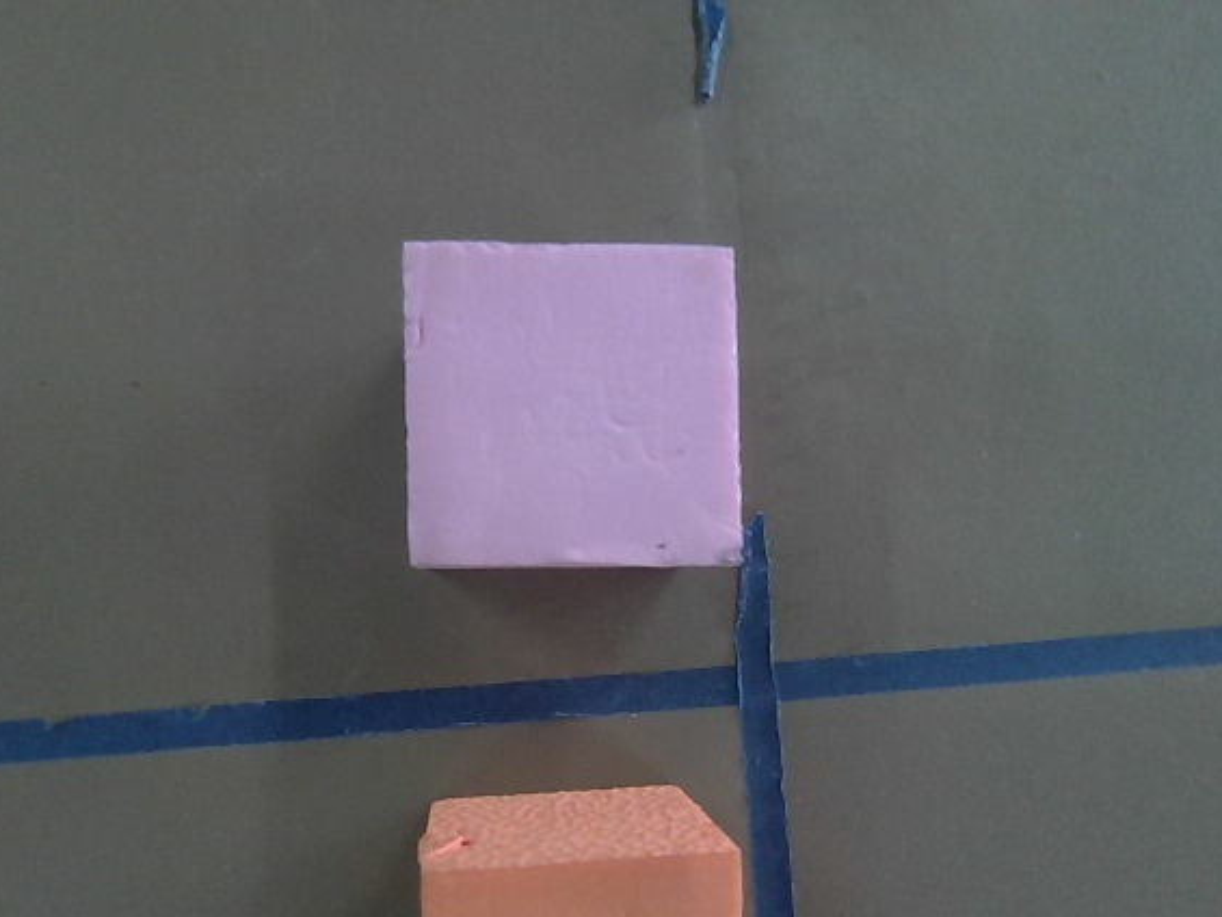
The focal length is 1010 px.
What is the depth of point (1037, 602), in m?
0.25
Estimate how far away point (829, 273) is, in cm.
25.4
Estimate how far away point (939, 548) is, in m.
0.25
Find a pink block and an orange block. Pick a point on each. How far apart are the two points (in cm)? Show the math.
Pink block: pixel (569, 368), depth ≈ 18.6 cm
Orange block: pixel (580, 909), depth ≈ 18.2 cm
Offset in the image plane ≈ 9.8 cm
Depth offset = 18.6 − 18.2 = 0.4 cm
Distance = √(offset in the image plane² + depth offset²) = √(9.8² + 0.4²) = 9.8 cm
